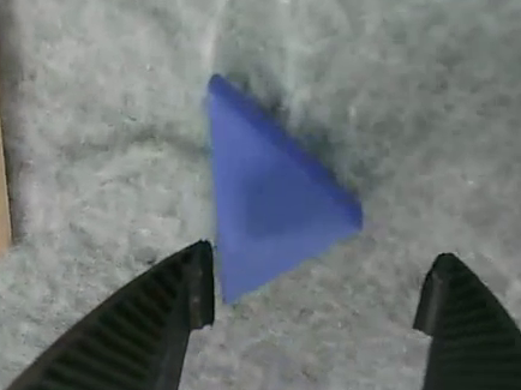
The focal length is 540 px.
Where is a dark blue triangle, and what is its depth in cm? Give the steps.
Position in the image: (270, 193)
Opposite edges: (214, 189), (336, 180)
Span in the image = sqrt((336 - 214)^2 + (189 - 180)^2) = 122 px
Real span: about 2.9 cm
Distance = focal length * real span / span in the image = 540 * 2.9 / 122 = 12.8 cm
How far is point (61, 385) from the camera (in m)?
0.084
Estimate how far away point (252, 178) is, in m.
0.123
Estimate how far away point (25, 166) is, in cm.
14.4
